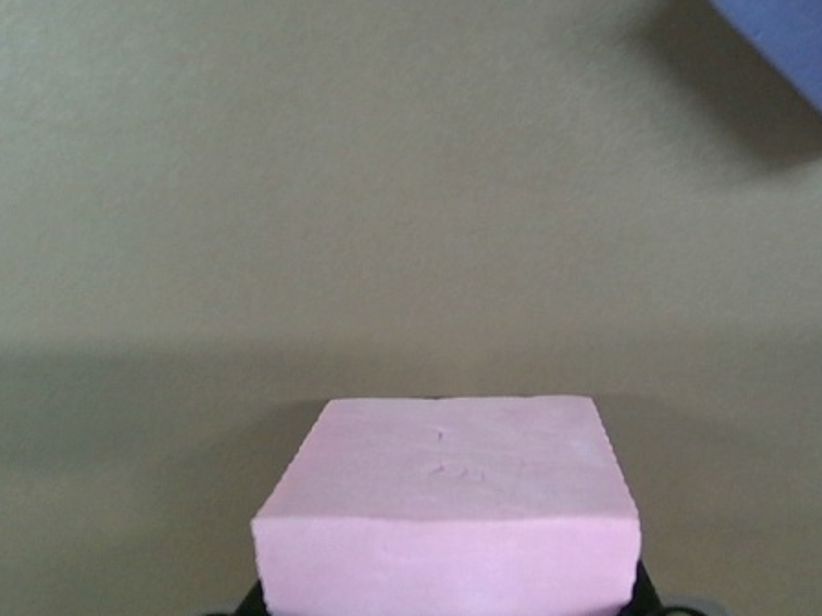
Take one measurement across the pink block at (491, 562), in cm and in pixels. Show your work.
Real span ≈ 6.1 cm
Endpoints: (260, 567), (636, 560)
Span in pixels = √((636 − 260)² + (567 − 560)²) = 376 px
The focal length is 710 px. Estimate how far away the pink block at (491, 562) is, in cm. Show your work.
Distance from the camera = focal length × real span / span in pixels = 710 × 6.1 / 376 = 11.5 cm
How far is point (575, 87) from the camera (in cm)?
18.6
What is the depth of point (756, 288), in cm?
19.3
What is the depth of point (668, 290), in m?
0.193
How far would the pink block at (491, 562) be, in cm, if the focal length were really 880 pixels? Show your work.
Distance from the camera = focal length × real span / span in pixels = 880 × 6.1 / 376 = 14.3 cm
